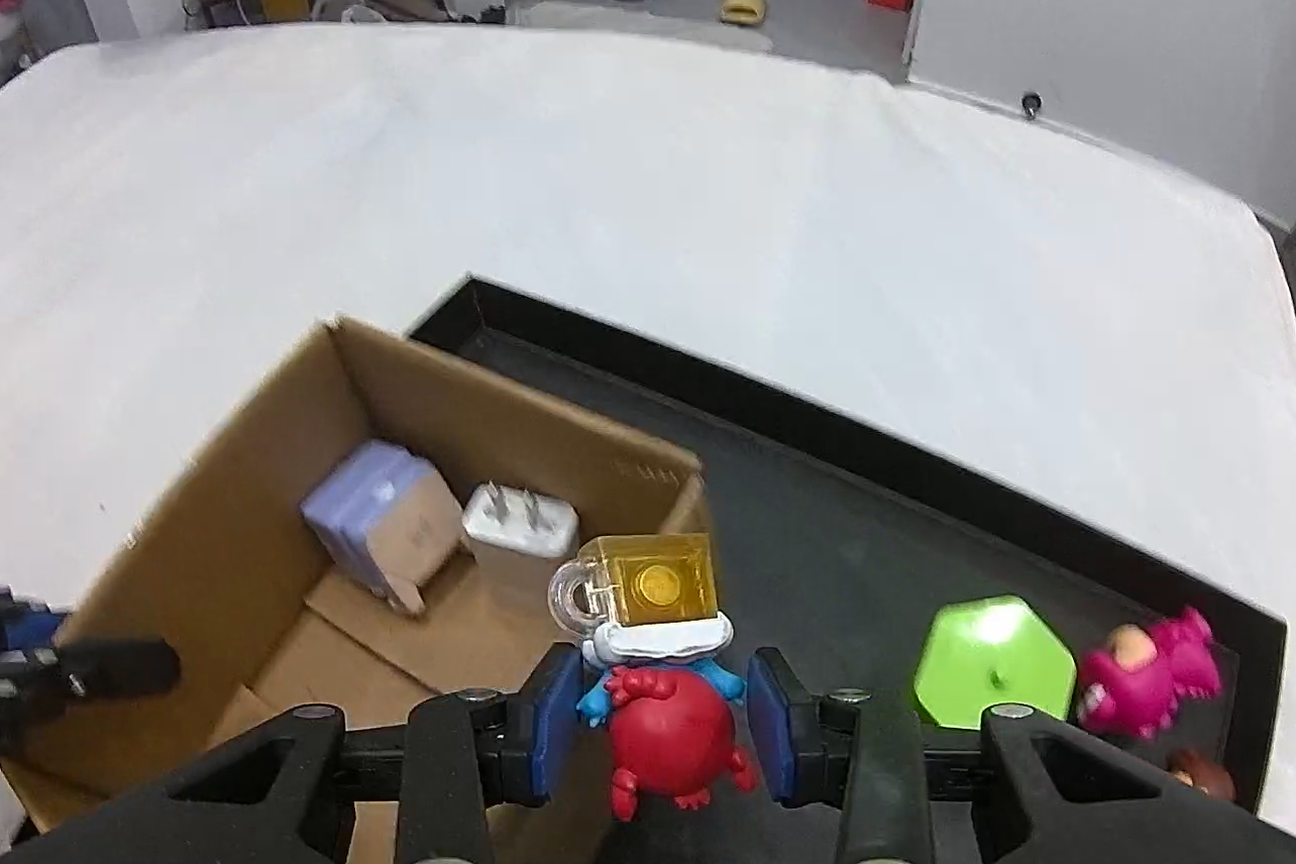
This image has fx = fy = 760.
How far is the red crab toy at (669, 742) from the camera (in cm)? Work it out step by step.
Real span: about 2.1 cm
Opposite edges: (612, 745), (734, 739)
Apparent span = sqrt((734 - 612)^2 + (745 - 739)^2) = 122 px
Depth = focal length * real span / apparent span = 760 * 2.1 / 122 = 13.1 cm
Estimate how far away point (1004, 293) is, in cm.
40.3
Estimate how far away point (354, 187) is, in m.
0.488
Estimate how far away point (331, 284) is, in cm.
42.1
